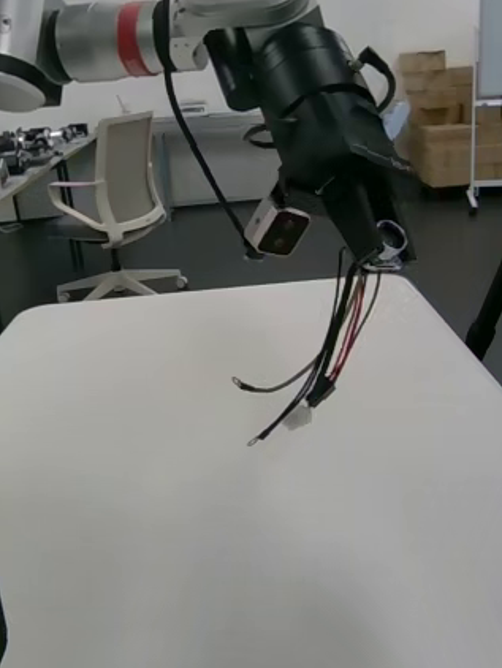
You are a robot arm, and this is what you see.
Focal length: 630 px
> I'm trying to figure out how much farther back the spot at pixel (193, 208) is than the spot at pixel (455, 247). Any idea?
Around 1.25 m, I think.
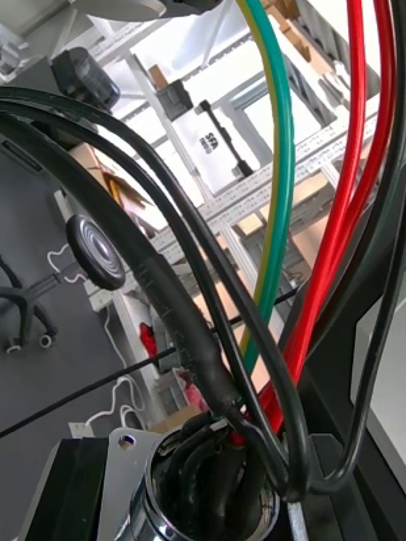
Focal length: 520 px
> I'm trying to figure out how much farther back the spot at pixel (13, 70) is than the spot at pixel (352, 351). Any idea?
Around 2.53 m, I think.
